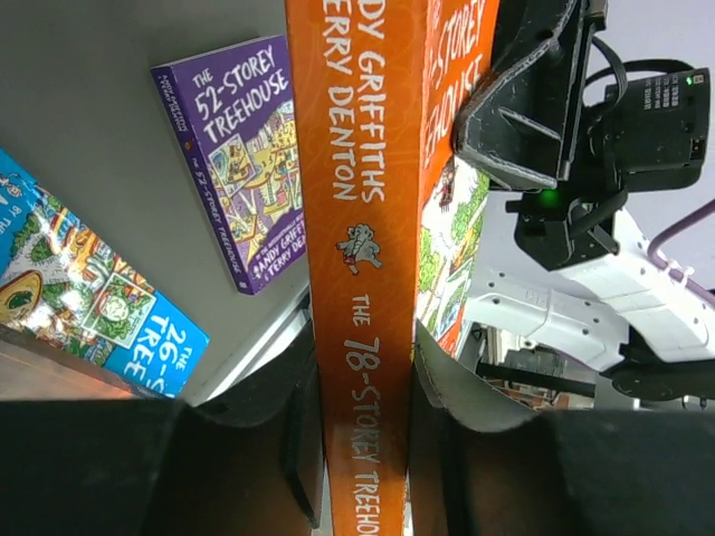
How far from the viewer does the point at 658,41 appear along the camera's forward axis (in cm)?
54.8

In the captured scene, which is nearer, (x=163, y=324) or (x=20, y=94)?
(x=20, y=94)

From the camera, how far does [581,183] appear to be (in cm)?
30.8

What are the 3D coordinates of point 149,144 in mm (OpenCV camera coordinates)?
(-152, -88, 307)

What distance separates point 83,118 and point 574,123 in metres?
0.282

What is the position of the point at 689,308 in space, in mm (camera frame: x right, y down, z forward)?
(292, 36, 386)

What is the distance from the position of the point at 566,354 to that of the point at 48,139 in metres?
0.506

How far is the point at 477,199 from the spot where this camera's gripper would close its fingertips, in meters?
0.111

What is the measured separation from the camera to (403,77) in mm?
74

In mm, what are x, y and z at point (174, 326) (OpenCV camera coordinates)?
(-138, 42, 317)

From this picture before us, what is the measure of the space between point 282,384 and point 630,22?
66.9 cm

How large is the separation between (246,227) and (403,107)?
1.042ft

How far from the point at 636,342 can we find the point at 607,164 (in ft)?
0.894

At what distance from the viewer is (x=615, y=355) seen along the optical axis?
1.503 feet

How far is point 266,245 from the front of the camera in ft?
1.317

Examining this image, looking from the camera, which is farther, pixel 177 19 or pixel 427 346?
pixel 177 19

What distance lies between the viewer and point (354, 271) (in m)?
0.093

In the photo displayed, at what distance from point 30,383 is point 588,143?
0.344 meters

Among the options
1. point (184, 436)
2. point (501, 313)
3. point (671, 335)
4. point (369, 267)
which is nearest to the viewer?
point (184, 436)

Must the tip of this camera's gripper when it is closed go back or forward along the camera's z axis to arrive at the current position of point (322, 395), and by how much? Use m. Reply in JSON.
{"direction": "back", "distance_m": 0.039}

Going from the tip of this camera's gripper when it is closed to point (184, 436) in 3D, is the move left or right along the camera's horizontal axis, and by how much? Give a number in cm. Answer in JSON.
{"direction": "left", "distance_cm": 1.8}

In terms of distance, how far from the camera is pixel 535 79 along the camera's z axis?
20.4cm

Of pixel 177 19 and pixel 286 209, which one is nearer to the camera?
pixel 177 19

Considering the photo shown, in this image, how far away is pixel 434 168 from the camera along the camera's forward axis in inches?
5.53

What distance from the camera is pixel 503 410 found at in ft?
0.234

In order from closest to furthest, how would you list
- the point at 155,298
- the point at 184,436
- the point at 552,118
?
the point at 184,436 → the point at 552,118 → the point at 155,298

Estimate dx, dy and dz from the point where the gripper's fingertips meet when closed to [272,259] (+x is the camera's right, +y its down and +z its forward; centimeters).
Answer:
(-8.7, -2.8, 26.1)
